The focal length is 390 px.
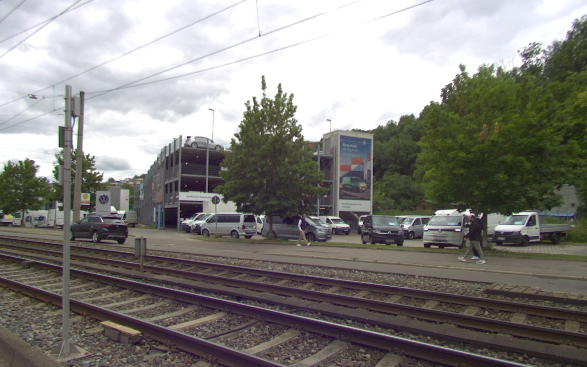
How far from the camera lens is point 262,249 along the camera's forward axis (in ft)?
65.1

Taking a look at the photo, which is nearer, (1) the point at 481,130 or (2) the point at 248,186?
(1) the point at 481,130

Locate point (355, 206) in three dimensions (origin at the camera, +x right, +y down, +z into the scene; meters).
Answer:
(7.00, 2.53, 45.67)

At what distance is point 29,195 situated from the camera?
1706 inches

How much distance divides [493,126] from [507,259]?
20.8 ft

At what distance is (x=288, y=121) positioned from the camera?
2596 centimetres

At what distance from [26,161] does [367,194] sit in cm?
4033

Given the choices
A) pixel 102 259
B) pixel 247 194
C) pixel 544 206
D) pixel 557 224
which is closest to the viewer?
pixel 102 259

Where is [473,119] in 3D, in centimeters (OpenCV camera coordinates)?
(768, -267, 1756)

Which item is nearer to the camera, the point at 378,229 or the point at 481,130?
the point at 481,130

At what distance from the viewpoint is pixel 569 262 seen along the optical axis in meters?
14.6

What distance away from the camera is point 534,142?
16.4 m

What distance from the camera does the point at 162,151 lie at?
46708 millimetres

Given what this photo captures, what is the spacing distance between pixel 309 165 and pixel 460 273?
12.7 m

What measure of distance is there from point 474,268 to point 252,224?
18.6m

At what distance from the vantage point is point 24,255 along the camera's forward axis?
12125mm

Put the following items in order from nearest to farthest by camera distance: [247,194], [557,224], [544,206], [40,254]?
[40,254] → [544,206] → [247,194] → [557,224]

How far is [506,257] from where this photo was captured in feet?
53.2

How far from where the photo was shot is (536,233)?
28.1m

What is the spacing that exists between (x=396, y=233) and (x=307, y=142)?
7727 millimetres

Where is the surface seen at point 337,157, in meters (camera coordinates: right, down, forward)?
(4.84, -2.80, 44.91)

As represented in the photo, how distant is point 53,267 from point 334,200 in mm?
37104

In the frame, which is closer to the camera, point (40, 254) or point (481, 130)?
point (40, 254)
